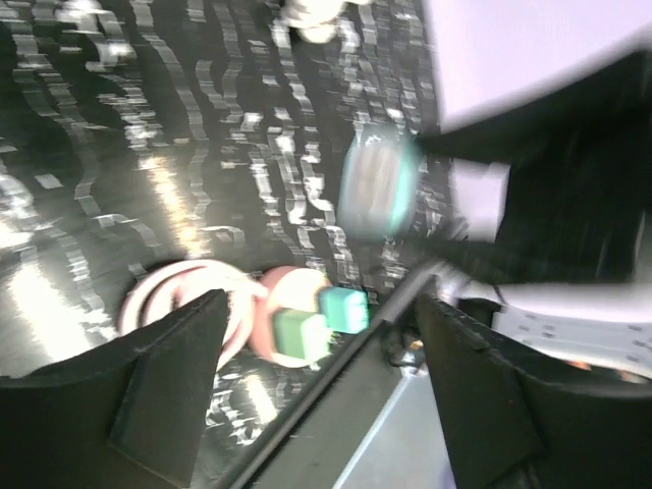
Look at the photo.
**With columns numbered from the left edge, is the column shift that would bring the round pink holder near (179, 282) to the centre negative or positive?**
positive

**Would turning the camera right reduce the error in centring the round pink holder near (179, 282)?**
no

